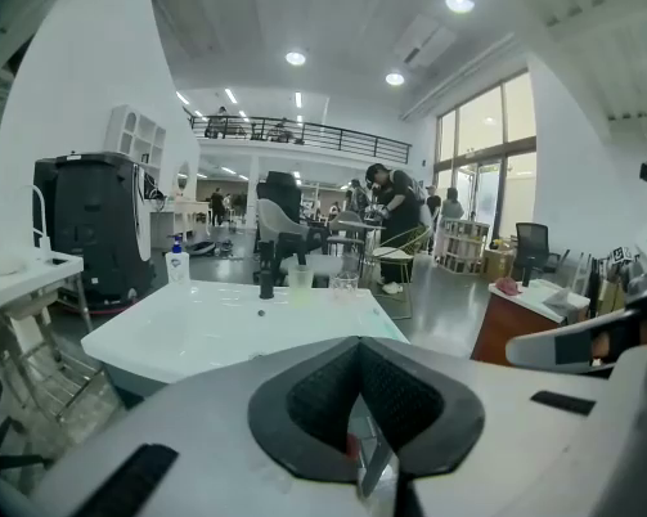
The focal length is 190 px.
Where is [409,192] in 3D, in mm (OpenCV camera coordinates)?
(767, -600, 1573)

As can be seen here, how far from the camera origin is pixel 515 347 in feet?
0.320

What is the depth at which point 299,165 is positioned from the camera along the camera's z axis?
18.521 feet

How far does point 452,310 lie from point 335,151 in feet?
18.194

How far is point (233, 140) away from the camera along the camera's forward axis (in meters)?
5.055

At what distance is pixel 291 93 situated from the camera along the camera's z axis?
4.737 metres

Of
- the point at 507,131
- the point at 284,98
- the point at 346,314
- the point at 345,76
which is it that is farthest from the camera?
the point at 284,98

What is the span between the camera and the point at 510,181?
2646mm

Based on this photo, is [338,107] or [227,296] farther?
[338,107]

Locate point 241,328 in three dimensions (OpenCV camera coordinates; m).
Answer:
(-0.188, 0.158, 0.425)

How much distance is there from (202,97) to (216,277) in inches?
237.28

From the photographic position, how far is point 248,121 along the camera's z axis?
5067 millimetres

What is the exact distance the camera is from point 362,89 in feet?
14.975

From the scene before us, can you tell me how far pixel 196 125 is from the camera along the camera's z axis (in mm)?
4725

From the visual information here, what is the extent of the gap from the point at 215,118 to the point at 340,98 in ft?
12.818

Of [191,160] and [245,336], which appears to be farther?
[191,160]

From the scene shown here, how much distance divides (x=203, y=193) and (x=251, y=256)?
13.946 feet

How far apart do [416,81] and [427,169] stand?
2.716 m

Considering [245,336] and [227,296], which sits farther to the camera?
[227,296]

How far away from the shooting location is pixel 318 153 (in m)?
5.436

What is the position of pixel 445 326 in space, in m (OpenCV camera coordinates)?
(0.910, 0.535, 1.264)

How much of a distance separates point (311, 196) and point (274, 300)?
18.944 feet

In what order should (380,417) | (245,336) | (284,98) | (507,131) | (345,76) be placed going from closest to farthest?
(380,417) < (245,336) < (507,131) < (345,76) < (284,98)
